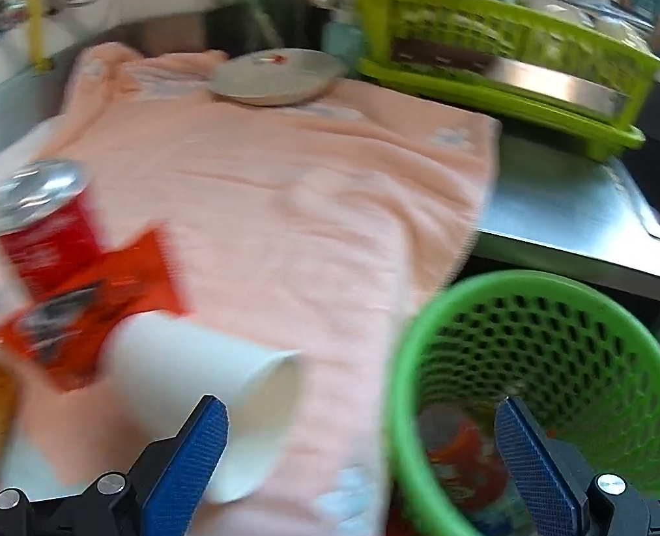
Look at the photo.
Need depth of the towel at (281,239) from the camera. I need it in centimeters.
29.8 centimeters.
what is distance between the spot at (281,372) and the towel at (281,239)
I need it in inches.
5.3 inches.
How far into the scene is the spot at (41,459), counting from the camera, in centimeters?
17.1 centimeters.
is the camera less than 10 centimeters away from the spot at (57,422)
Nope.
